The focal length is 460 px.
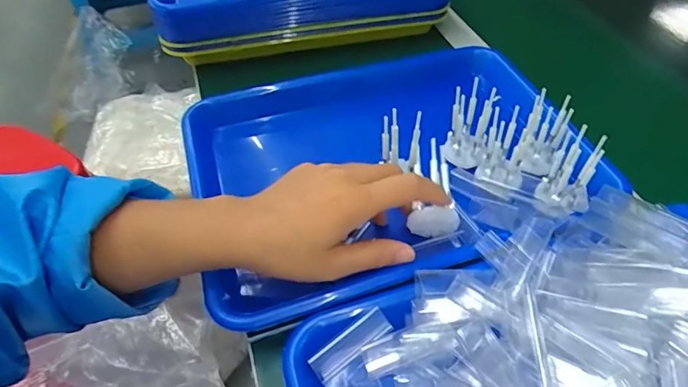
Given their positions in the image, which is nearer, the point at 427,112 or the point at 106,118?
the point at 427,112

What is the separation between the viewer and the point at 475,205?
38.2 centimetres

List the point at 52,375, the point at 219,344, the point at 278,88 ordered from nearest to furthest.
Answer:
1. the point at 278,88
2. the point at 52,375
3. the point at 219,344

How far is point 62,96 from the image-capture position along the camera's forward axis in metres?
1.201

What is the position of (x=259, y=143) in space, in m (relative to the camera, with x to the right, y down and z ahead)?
(-0.084, -0.051, 0.469)

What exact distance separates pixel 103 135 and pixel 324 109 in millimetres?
839

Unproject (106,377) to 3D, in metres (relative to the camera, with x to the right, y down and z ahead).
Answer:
(-0.352, 0.273, 0.711)

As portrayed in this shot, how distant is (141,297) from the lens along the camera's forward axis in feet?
1.068

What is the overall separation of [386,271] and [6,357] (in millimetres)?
227

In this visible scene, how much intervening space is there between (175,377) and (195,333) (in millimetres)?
103

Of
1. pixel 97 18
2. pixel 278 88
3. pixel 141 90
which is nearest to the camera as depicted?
pixel 278 88

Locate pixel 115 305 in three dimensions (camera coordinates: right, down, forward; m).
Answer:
(-0.147, 0.072, 0.307)

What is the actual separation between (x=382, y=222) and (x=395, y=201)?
69 mm

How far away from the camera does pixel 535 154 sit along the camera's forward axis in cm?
38.8

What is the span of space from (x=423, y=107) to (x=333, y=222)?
264mm

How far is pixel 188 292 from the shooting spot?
846 mm

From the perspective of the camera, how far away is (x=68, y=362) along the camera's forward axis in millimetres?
698

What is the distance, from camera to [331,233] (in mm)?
287

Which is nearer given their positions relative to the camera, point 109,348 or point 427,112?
point 427,112

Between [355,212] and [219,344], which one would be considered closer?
[355,212]

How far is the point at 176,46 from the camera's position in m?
0.474

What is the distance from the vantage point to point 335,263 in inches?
11.60

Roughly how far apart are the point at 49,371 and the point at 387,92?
24.33 inches
